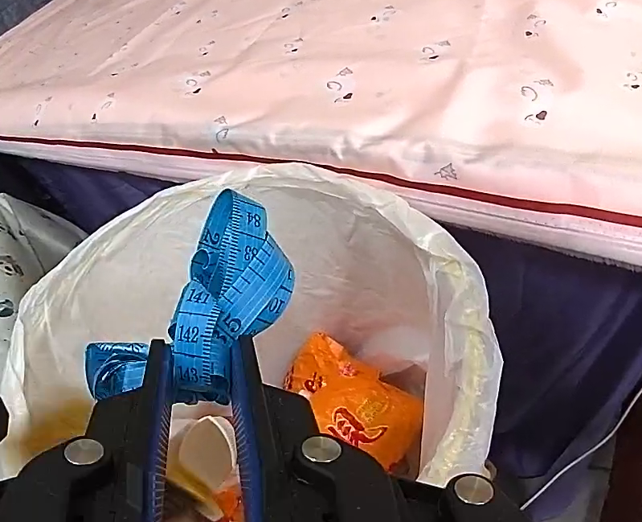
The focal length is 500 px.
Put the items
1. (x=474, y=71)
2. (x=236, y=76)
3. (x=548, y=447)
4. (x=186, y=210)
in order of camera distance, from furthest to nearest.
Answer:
(x=548, y=447) → (x=236, y=76) → (x=186, y=210) → (x=474, y=71)

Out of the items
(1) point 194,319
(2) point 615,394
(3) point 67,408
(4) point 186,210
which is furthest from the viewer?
(2) point 615,394

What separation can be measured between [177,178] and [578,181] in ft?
0.861

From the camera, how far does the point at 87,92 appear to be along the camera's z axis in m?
0.400

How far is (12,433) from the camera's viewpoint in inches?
8.17

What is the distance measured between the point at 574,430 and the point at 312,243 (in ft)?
1.568

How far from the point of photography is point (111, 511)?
6.4cm

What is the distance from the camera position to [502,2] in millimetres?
333

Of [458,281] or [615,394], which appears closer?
[458,281]

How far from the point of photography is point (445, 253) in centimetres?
21.8

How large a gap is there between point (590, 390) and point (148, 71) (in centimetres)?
59.0

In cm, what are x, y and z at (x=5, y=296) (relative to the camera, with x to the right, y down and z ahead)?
(-23.9, 3.0, 32.6)

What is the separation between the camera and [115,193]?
2.432ft

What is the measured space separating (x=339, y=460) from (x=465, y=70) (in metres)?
0.264

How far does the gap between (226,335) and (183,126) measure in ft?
0.772

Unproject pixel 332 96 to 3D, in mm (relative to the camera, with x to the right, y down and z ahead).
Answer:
(10, -100, 298)

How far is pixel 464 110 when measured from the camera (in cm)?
25.3

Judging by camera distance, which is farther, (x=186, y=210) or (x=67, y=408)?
(x=186, y=210)

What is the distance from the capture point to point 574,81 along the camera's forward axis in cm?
24.9

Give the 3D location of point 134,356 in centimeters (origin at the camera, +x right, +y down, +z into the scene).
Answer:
(-5.1, 2.8, 13.1)

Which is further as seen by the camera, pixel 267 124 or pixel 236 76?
pixel 236 76

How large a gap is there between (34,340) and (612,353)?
1.763 feet

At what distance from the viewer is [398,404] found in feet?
1.006
